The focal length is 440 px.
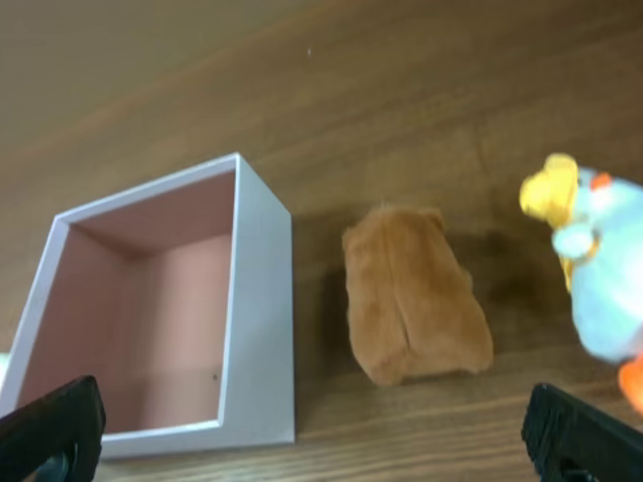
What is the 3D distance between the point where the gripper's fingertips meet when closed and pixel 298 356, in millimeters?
240

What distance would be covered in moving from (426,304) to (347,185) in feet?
0.596

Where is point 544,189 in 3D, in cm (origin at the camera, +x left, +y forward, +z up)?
(-13.8, 26.7, 3.2)

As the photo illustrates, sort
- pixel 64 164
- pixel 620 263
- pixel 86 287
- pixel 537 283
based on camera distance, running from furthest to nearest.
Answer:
pixel 64 164 > pixel 86 287 > pixel 537 283 > pixel 620 263

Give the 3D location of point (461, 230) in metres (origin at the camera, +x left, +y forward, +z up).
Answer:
(-0.105, 0.326, 0.008)

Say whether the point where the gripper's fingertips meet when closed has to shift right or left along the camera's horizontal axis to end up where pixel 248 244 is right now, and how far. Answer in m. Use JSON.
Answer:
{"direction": "left", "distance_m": 0.050}

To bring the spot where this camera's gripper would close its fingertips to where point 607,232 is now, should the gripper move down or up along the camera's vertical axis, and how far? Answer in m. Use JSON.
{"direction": "up", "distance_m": 0.039}

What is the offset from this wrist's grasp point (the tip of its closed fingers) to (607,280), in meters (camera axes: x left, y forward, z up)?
(-0.142, 0.119, 0.015)

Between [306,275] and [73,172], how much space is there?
1.358 feet

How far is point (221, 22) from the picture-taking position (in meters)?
0.567

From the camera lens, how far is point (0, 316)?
19.51 inches

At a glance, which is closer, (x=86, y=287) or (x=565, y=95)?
(x=565, y=95)

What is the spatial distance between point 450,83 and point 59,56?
52.0cm

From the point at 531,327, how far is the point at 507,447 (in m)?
0.074

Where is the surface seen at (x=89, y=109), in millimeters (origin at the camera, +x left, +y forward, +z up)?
(352, 654, 200)

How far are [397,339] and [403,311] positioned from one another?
16mm

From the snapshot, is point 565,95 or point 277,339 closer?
point 277,339

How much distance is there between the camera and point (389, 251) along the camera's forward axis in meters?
0.246

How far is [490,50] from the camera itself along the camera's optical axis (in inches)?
15.75

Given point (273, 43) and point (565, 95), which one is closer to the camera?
point (565, 95)

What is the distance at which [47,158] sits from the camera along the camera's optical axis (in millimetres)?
634

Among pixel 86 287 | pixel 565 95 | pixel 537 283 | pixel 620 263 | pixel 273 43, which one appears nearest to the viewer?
pixel 620 263

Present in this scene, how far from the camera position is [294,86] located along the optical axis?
487 mm

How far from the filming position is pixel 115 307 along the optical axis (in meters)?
0.416

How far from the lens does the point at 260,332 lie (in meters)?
0.286

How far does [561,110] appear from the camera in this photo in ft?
1.120

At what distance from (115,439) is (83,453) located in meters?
0.184
